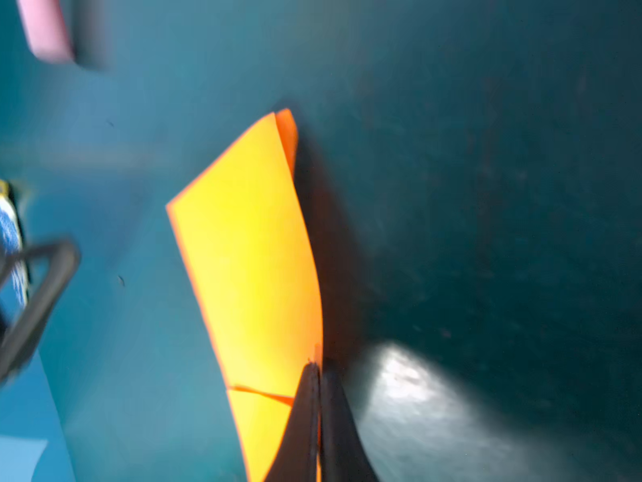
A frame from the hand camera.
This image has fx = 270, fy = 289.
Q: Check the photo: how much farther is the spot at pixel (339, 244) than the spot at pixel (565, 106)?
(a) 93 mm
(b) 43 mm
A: (b) 43 mm
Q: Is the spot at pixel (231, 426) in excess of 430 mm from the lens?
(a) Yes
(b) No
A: (b) No
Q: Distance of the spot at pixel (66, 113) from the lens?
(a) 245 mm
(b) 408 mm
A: (a) 245 mm
